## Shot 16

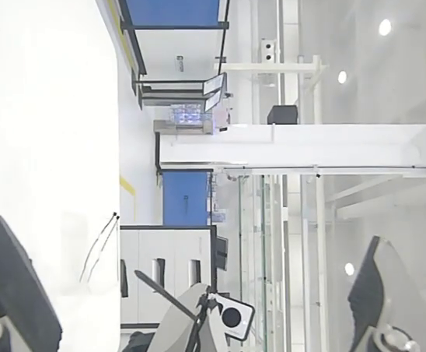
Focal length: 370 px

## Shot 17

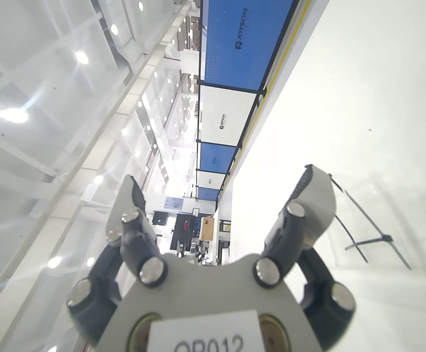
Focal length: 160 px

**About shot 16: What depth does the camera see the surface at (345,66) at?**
around 4.51 metres

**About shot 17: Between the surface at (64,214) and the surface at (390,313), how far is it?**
around 7.80 metres

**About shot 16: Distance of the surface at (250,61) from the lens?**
around 4.84 metres

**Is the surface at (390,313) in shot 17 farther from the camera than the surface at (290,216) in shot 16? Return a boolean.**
false

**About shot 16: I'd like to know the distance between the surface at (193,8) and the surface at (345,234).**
around 3.09 metres

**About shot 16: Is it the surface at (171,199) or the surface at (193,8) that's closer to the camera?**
the surface at (193,8)

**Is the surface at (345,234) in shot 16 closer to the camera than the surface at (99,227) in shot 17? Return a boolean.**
true

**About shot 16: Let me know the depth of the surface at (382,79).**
around 3.89 metres

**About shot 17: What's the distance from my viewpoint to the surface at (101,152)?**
around 6.38 metres

